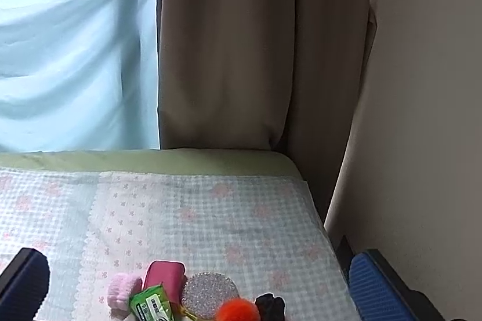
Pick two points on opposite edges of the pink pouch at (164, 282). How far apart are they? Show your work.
True span ~ 7.8 cm
Endpoints: (144, 277), (184, 287)
Span in pixels = sqrt((184 - 144)**2 + (287 - 277)**2) = 41 px
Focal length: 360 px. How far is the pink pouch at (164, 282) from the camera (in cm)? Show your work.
Depth = focal length * true span / span in pixels = 360 * 7.8 / 41 = 68.5 cm
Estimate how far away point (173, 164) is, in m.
1.003
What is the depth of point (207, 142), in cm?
108.4
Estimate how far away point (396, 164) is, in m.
0.747
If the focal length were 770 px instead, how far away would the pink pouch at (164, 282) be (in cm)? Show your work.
Depth = focal length * true span / span in pixels = 770 * 7.8 / 41 = 146.5 cm
